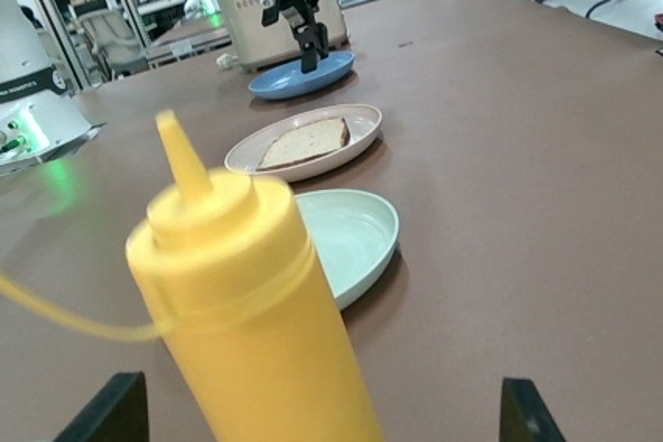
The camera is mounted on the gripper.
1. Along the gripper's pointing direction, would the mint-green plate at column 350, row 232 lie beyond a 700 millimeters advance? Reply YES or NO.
NO
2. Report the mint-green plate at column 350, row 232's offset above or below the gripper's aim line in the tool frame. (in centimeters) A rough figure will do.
down 3
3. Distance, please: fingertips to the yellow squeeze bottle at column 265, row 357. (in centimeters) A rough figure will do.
5
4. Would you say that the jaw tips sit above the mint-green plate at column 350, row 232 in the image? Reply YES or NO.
NO
